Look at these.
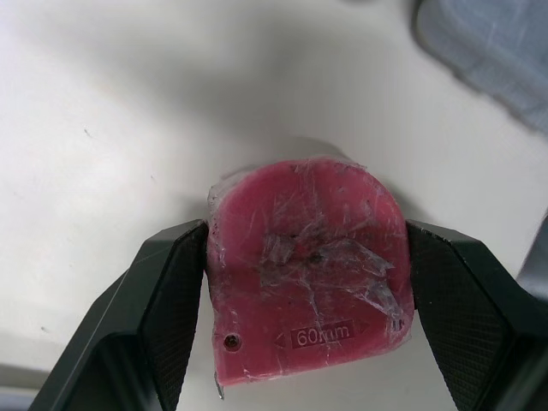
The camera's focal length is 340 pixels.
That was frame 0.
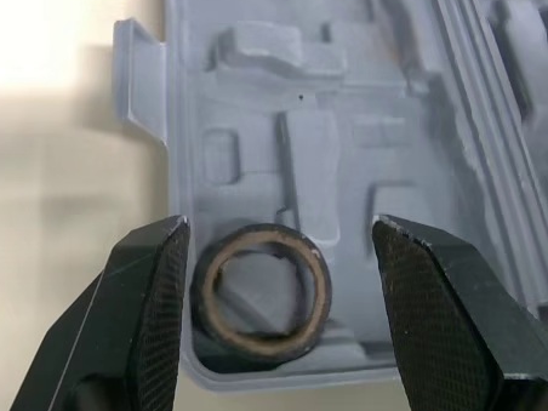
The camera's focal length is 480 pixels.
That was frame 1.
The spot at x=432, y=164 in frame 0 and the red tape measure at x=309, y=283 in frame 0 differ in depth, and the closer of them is the red tape measure at x=309, y=283 in frame 0.
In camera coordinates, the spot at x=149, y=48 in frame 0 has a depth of 10.5 cm.
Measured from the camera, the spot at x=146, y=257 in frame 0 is 7.6 cm away.
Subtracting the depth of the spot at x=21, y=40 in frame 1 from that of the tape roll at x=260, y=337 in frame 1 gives -3.5 cm.
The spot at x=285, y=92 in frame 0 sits 11.0 cm from the camera.
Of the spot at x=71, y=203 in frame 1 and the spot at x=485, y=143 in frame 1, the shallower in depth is the spot at x=71, y=203 in frame 1.
